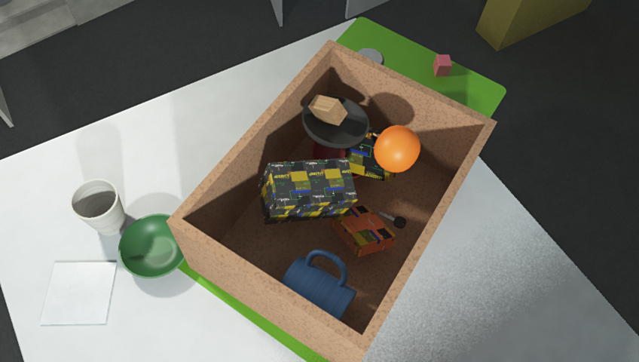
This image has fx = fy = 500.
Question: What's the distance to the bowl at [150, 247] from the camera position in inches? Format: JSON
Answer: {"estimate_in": 31.5}

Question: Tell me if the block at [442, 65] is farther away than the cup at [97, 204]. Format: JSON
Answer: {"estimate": true}

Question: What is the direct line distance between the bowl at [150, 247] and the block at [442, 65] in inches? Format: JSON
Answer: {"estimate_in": 25.5}

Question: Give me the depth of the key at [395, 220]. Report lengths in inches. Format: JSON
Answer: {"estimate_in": 33.1}

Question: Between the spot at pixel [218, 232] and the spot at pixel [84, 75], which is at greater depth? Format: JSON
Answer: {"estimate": "spot at pixel [84, 75]"}

